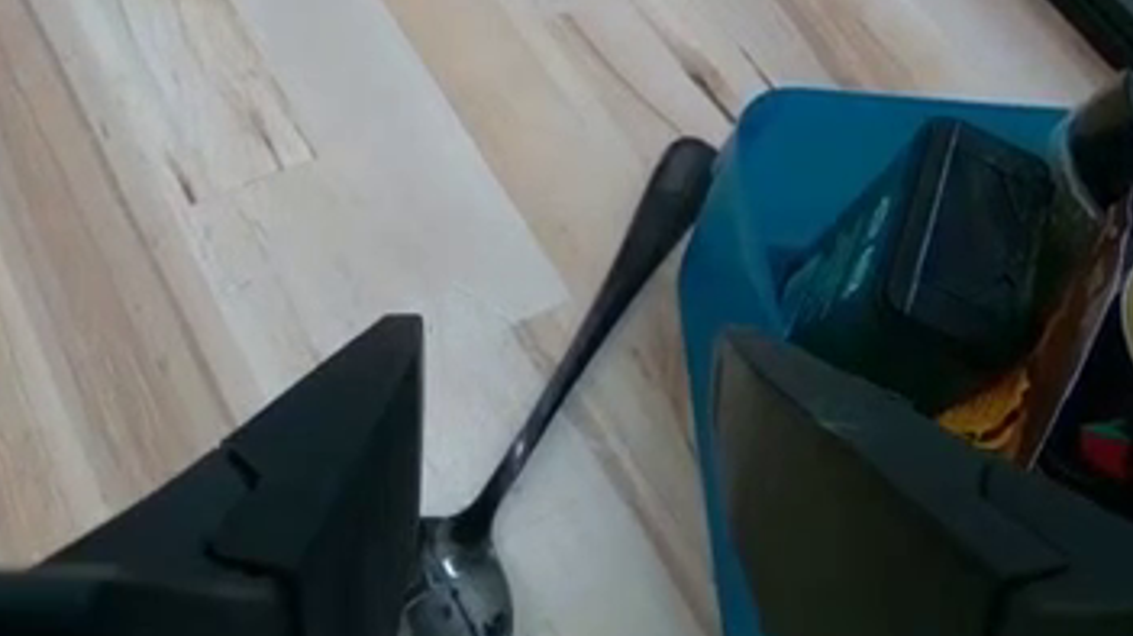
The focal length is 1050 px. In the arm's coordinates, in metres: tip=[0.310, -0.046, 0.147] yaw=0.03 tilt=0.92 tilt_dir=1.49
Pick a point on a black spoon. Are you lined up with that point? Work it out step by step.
Black spoon: pixel (456, 621)
Going straight down, the gripper lands at: (425, 611)
Error right in the image ≈ 0.007 m
Error up in the image ≈ -0.001 m
Image right, in the arm's axes = (cos(yaw), sin(yaw)) = (cos(0.03), sin(0.03)) = (1.000, 0.030)
Image up, in the arm's axes = (-sin(yaw), cos(yaw)) = (-0.030, 1.000)
Move = error right · image right + error up · image up = 0.007 · (1.000, 0.030) + (-0.001) · (-0.030, 1.000) = (0.007, -0.001) m
Target = tip + move = (0.310, -0.046) + (0.007, -0.001) = (0.317, -0.047) m
Distance to move = √(0.007² + (-0.001)²) = 0.007 m
Lined up (within 0.02 m)? 0.007 < 0.02, so yes
